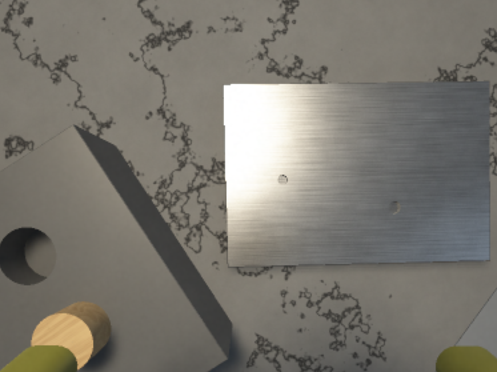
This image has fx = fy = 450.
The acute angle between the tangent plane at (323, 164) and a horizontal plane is 0 degrees.
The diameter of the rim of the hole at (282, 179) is 7 mm.
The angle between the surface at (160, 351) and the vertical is 90 degrees.
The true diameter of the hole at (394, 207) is 9 mm.
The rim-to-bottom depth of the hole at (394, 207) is 6 mm.
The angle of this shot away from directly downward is 3 degrees.
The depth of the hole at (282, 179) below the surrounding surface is 7 mm.
